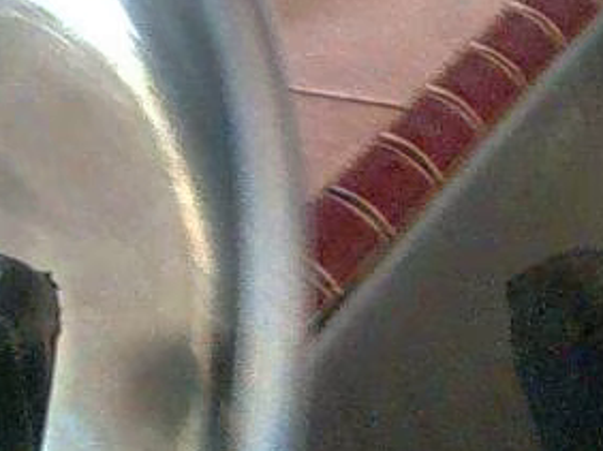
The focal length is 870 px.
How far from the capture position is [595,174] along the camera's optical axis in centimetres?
25.1

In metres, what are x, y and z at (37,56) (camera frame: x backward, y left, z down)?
(-0.135, 0.042, -0.027)

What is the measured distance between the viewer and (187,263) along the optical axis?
0.117m

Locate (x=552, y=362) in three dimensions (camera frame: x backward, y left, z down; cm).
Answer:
(-9.3, -2.6, 1.4)

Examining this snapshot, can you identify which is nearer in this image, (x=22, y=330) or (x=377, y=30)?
(x=22, y=330)

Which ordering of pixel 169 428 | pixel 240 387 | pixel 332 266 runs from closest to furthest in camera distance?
pixel 240 387 → pixel 169 428 → pixel 332 266

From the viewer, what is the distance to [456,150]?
211mm

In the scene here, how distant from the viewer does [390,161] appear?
207mm

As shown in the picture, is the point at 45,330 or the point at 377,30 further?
the point at 377,30

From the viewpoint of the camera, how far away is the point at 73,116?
132 millimetres

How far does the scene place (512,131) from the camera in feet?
0.726

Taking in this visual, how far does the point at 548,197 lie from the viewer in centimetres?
23.6

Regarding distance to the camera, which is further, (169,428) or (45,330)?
(169,428)

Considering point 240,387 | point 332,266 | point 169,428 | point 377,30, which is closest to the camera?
point 240,387

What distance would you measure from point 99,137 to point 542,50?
0.140 meters

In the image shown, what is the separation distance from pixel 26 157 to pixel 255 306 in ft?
0.250

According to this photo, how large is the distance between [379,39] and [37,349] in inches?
7.12

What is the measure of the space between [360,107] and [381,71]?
0.016 m

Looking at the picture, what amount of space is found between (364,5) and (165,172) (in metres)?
0.165

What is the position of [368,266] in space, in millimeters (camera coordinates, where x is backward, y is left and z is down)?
(-195, -15, 9)

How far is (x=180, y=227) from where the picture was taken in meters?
0.116

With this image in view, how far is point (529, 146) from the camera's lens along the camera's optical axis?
0.227m

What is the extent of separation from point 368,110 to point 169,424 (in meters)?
0.126
